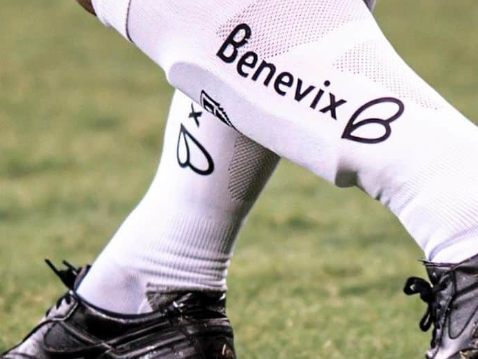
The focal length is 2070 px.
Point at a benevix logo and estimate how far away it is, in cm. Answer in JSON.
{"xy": [310, 94], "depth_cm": 172.9}
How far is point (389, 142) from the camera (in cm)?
171.9
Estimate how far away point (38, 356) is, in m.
2.037
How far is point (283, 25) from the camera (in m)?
1.737
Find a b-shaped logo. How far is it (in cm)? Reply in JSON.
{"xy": [373, 120], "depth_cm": 172.1}
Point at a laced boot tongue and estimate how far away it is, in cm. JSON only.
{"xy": [428, 295], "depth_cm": 177.2}
